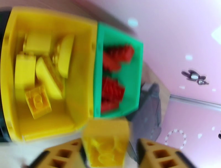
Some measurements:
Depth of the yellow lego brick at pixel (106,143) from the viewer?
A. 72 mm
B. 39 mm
A.
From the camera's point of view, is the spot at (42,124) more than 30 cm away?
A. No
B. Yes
A.
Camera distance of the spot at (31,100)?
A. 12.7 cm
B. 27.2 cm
A.
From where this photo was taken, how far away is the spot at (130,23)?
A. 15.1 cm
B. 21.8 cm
B.
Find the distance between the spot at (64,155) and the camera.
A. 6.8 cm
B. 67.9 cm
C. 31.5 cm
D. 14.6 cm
A.
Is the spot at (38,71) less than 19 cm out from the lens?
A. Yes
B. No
A.
